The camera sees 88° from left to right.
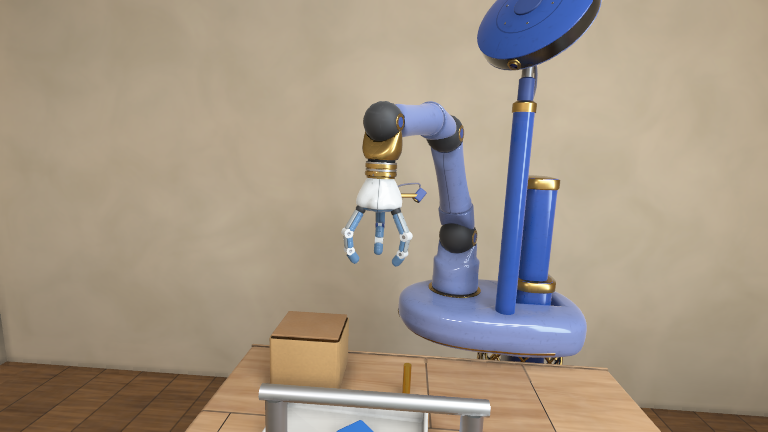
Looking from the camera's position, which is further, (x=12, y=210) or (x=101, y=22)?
(x=12, y=210)

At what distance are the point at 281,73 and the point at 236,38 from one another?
27.6 centimetres

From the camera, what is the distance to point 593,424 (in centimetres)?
82.3

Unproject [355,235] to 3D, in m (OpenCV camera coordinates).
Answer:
(-0.150, 0.103, 2.107)

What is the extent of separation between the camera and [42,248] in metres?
2.236

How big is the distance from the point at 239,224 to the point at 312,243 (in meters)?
0.405

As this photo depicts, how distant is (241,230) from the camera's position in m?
2.143

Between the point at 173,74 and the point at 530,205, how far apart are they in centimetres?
186.3

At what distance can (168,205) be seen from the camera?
7.038 feet

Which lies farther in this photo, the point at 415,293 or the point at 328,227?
the point at 328,227

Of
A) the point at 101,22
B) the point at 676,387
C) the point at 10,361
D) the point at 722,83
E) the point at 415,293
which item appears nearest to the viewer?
the point at 415,293

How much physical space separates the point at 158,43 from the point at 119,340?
5.447 feet

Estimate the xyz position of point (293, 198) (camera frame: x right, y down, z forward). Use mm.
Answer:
(-475, -92, 2094)

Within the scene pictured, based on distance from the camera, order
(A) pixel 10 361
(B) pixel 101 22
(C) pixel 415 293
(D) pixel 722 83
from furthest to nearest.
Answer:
(A) pixel 10 361 > (B) pixel 101 22 > (D) pixel 722 83 > (C) pixel 415 293

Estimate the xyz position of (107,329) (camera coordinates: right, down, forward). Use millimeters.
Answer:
(-1591, 653, 2298)

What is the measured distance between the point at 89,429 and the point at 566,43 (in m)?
2.440

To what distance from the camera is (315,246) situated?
83.92 inches

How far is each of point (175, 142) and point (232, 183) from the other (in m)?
0.360

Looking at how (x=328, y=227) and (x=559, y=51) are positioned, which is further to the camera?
(x=328, y=227)

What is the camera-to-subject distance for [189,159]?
209.4 centimetres

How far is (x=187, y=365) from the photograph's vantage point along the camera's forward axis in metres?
2.304

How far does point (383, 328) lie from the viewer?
2.187 m

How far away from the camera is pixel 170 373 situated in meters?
2.318
